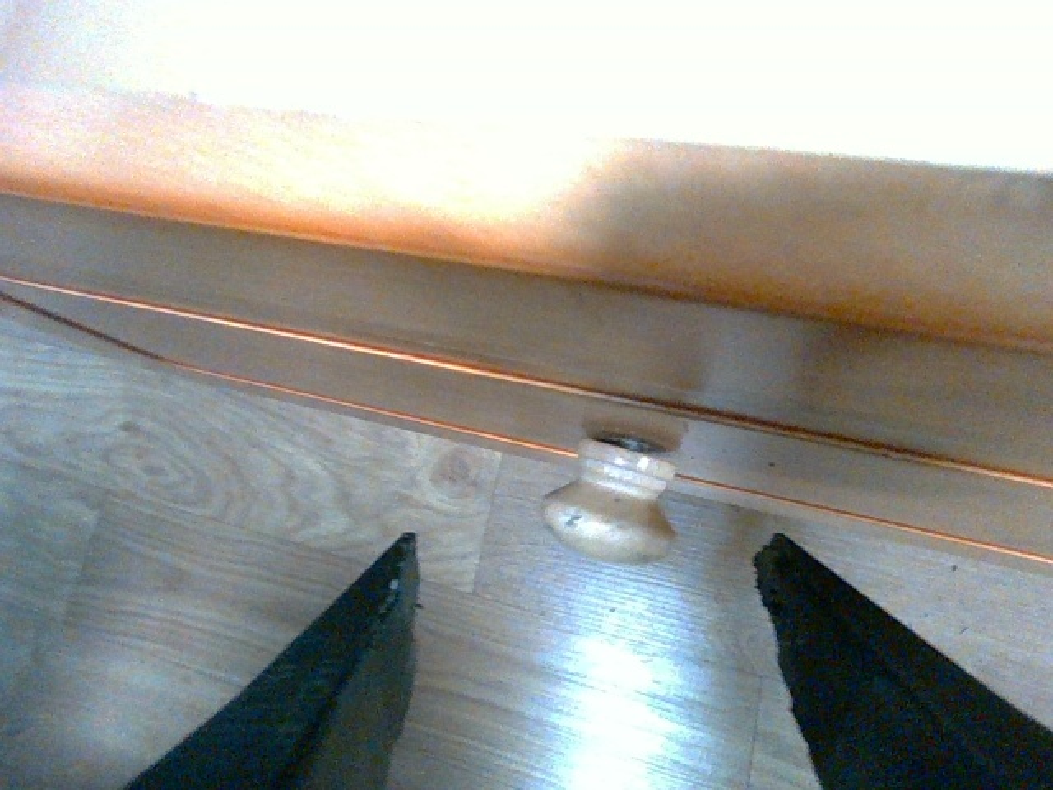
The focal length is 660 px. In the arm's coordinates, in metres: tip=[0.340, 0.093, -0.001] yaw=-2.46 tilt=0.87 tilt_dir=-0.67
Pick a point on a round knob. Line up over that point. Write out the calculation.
Round knob: at (611, 502)
Going straight down, the gripper lands at: (592, 558)
Gap right in the image: about 0.003 m
Gap up in the image: about 0.009 m
Image right, in the arm's axes = (cos(yaw), sin(yaw)) = (cos(-2.46), sin(-2.46)) = (-0.777, -0.630)
Image up, in the arm's axes = (-sin(yaw), cos(yaw)) = (0.630, -0.777)
Move = gap right * image right + gap up * image up = 0.003 * (-0.777, -0.630) + 0.009 * (0.630, -0.777) = (0.003, -0.009) m
New position = tip + move = (0.340, 0.093) + (0.003, -0.009) = (0.343, 0.084) m
Distance to move = sqrt(0.003^2 + (-0.009)^2) = 0.009 m
Lined up before moving (within 0.02 m)? 0.009 < 0.02, so yes
